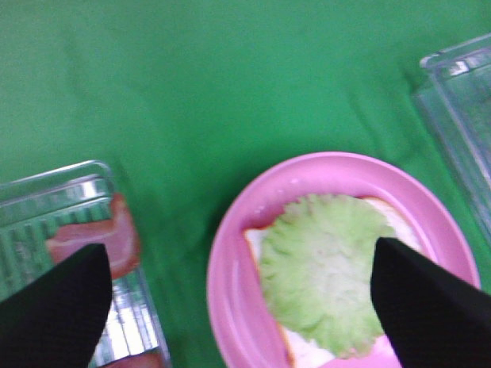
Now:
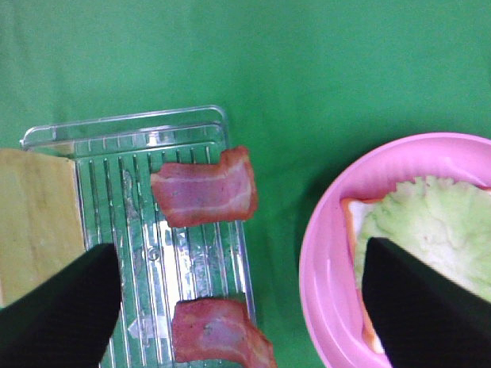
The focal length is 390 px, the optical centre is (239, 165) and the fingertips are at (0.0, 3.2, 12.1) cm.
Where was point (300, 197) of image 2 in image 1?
[202, 236]
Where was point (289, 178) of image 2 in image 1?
[189, 219]
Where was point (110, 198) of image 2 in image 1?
[8, 273]
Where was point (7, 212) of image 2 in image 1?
out of view
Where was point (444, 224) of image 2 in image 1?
[333, 236]
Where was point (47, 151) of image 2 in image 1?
out of view
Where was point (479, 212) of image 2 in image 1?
[361, 219]
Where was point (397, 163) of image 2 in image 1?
[284, 187]
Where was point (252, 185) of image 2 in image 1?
[134, 231]
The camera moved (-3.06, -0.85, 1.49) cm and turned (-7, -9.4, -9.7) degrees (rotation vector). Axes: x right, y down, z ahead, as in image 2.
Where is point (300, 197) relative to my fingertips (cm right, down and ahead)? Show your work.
In image 1: (202, 236)
Lens distortion: small
Corrected for the turn = (202, 236) rotated by (7, 9.4, 9.7) degrees = (259, 186)
Shift in x = 259 − 300 = -41 px
Pixels from centre = 259 − 239 = 20 px
Depth = (focal length × move right − pixels from centre × move ahead) / shift = (390 × (-3.06) − 20 × 1.49) / (-41) = (-1193.4 − 29.8) / (-41) = -1223.2 / (-41) = 29.8 cm
Right of the camera = (x − centre x) × depth / focal length = (300 − 239) × 29.8 / 390 = 4.7 cm
Down from the camera = (y − centre y) × depth / focal length = (197 − 165) × 29.8 / 390 = 2.4 cm
From the fingertips = (right, down, depth) − fingertips = (4.7, 2.4, 29.8) − (0.0, 3.2, 12.1) = (4.7, -0.8, 17.7) cm
Between the fingers? no
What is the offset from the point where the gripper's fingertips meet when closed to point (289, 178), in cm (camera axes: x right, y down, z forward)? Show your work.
In image 1: (189, 219)
Lens distortion: small
Corrected for the turn = (189, 219) rotated by (7, 9.4, 9.7) degrees = (249, 167)
Shift in x = 249 − 289 = -40 px
Pixels from centre = 249 − 239 = 10 px
Depth = (focal length × move right − pixels from centre × move ahead) / shift = (390 × (-3.06) − 10 × 1.49) / (-40) = (-1193.4 − 14.9) / (-40) = -1208.3 / (-40) = 30.2 cm
Right of the camera = (x − centre x) × depth / focal length = (289 − 239) × 30.2 / 390 = 3.9 cm
Down from the camera = (y − centre y) × depth / focal length = (178 − 165) × 30.2 / 390 = 1.0 cm
From the fingertips = (right, down, depth) − fingertips = (3.9, 1.0, 30.2) − (0.0, 3.2, 12.1) = (3.9, -2.2, 18.1) cm
Between the fingers? no
